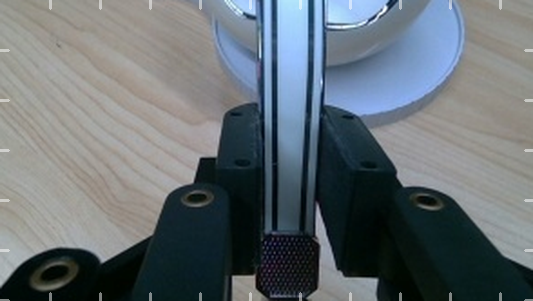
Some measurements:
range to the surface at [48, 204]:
22.1 cm.
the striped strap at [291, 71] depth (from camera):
9.0 cm.
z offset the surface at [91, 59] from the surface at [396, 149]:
4.0 cm.
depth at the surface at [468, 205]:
21.4 cm.
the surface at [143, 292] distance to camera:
5.3 cm.
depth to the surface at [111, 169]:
23.0 cm.
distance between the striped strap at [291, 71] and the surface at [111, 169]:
17.3 cm.
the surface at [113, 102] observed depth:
25.4 cm.
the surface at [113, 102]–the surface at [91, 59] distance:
4.5 cm.
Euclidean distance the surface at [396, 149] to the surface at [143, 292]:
20.2 cm.
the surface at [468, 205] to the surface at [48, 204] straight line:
23.1 cm.
